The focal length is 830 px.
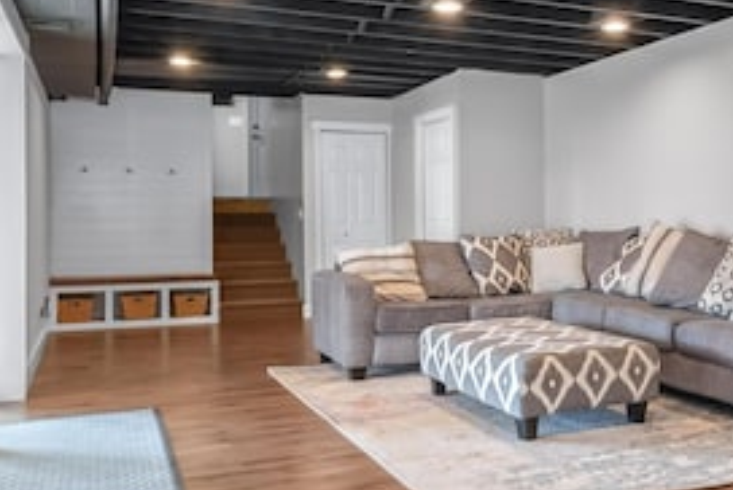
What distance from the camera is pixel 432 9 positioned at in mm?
4967

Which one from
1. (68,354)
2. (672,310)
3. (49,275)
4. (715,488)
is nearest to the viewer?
(715,488)

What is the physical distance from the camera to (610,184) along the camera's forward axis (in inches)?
248

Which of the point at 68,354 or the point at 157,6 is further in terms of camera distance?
the point at 68,354

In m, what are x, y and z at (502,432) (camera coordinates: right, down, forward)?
(0.63, 0.85, 3.71)

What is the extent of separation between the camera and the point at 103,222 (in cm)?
853

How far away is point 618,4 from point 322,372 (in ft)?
9.65

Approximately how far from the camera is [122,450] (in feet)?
12.5

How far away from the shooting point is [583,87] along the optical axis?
665 centimetres

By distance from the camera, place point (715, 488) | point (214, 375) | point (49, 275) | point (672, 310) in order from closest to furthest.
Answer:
point (715, 488), point (672, 310), point (214, 375), point (49, 275)

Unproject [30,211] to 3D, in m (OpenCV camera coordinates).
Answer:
(-2.20, -0.23, 5.98)

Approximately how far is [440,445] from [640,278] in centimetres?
217

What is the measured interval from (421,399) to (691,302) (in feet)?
5.48

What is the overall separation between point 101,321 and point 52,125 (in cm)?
191

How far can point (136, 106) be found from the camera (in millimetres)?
8561

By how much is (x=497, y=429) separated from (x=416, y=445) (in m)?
0.42

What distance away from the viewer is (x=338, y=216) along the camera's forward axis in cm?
858

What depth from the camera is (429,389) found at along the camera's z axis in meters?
4.68

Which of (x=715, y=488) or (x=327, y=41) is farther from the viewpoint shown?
(x=327, y=41)

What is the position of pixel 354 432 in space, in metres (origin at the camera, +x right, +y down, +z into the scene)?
(-0.03, 0.86, 3.88)

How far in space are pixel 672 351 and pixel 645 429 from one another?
0.69 metres

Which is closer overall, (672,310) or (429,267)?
(672,310)

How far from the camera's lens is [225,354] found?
250 inches
